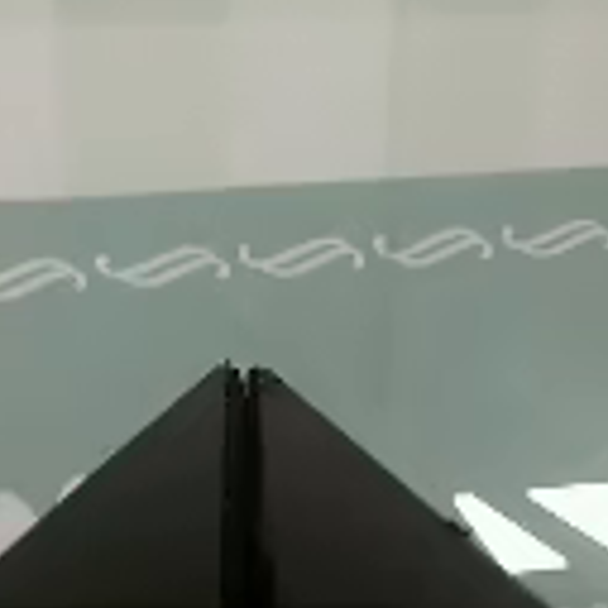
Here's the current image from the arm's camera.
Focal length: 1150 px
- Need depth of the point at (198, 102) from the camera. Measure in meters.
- 0.275 m
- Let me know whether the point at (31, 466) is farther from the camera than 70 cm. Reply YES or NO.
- NO
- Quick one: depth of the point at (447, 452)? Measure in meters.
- 0.327 m
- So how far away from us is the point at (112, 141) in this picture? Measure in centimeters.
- 27.3 cm
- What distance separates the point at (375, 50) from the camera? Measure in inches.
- 11.1 in
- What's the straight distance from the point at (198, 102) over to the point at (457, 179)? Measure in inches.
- 2.8 in
